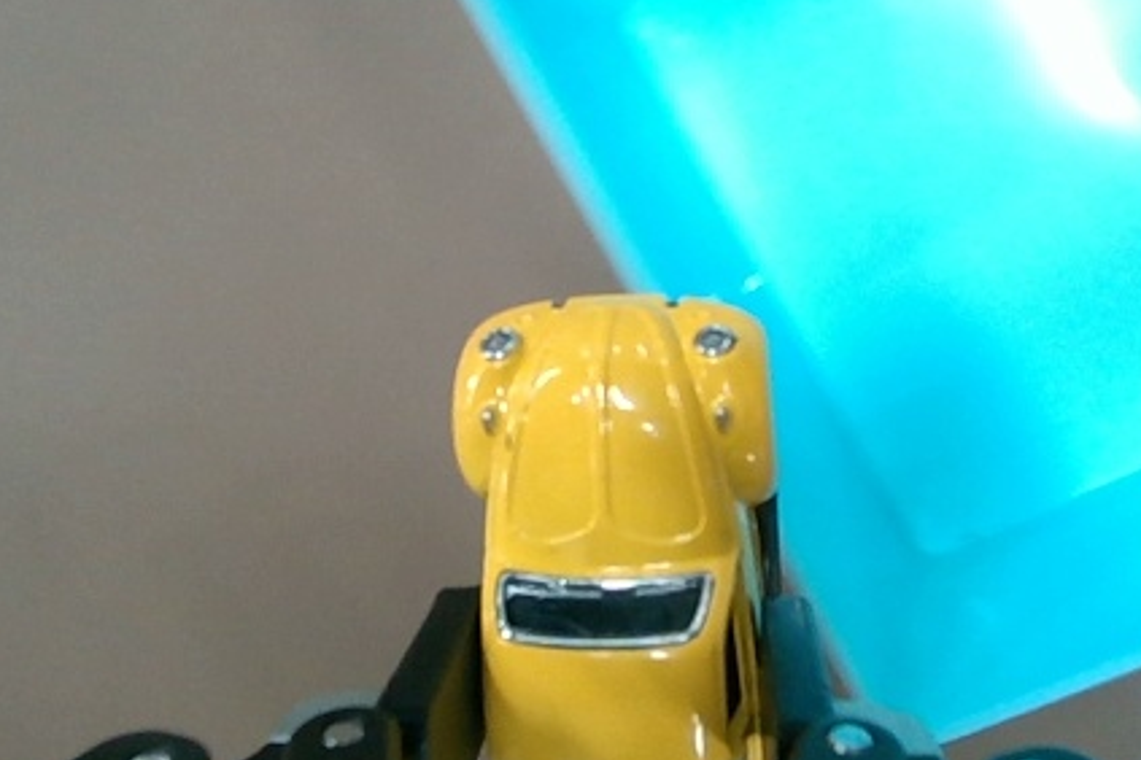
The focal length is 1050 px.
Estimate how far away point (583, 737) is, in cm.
13.8
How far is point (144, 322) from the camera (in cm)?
43.1
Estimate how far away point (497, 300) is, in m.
0.392
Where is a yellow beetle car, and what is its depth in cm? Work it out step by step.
Pixel: (608, 621)
Endpoints: (484, 619), (761, 599)
Apparent span = √((761 − 484)² + (619 − 599)²) = 278 px
Real span ≈ 3.8 cm
Depth = focal length × real span / apparent span = 1050 × 3.8 / 278 = 14.4 cm
